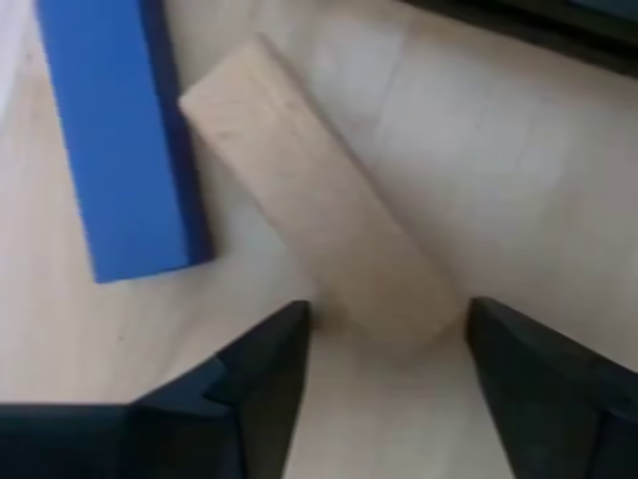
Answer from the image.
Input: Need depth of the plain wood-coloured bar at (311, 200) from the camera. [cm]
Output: 9.9 cm
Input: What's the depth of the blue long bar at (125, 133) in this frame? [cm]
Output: 10.2 cm
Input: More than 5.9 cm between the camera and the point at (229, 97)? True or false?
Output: true
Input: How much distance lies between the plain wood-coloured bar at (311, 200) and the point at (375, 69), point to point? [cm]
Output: 3.7 cm
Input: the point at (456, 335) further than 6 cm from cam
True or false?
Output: true
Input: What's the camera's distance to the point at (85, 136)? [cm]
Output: 10.4 cm
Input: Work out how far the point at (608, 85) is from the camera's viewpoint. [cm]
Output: 9.7 cm
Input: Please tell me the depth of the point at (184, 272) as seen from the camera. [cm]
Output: 11.7 cm
